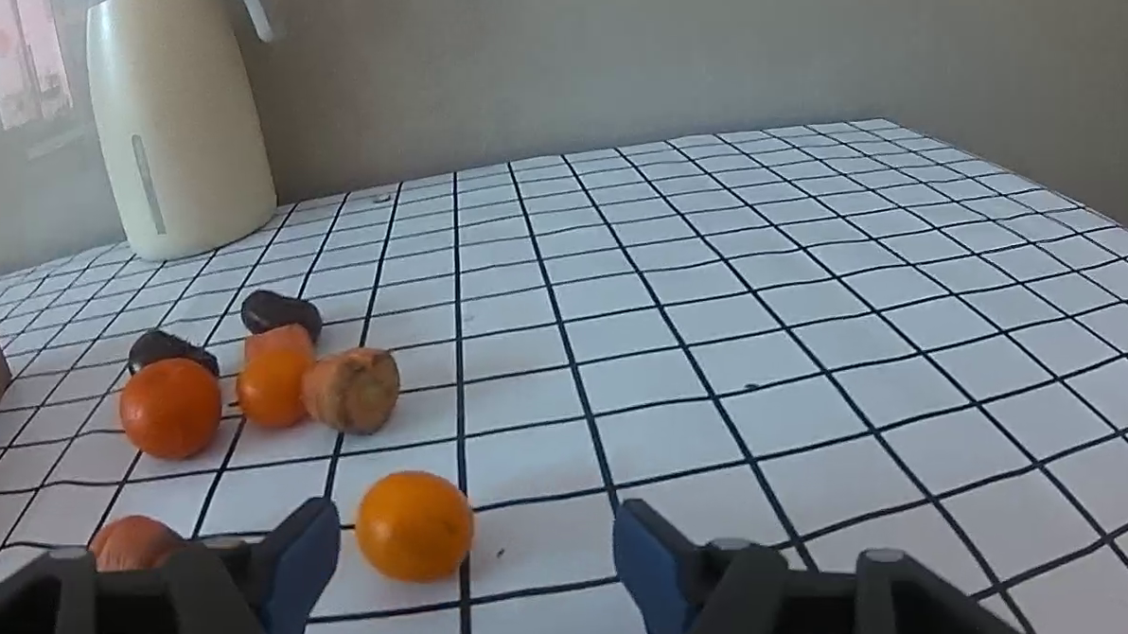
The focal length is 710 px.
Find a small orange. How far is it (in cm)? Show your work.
Location: (415, 526)
Endpoints: (414, 470), (414, 583)
Apparent size = 583 − 470 = 113 px
True size ≈ 3.1 cm
Depth = focal length × true size ÷ apparent size = 710 × 3.1 ÷ 113 = 19.5 cm
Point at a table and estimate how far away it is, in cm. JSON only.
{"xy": [825, 319], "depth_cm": 28.4}
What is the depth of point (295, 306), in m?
0.333
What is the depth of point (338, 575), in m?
0.200
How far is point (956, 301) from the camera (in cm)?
27.5
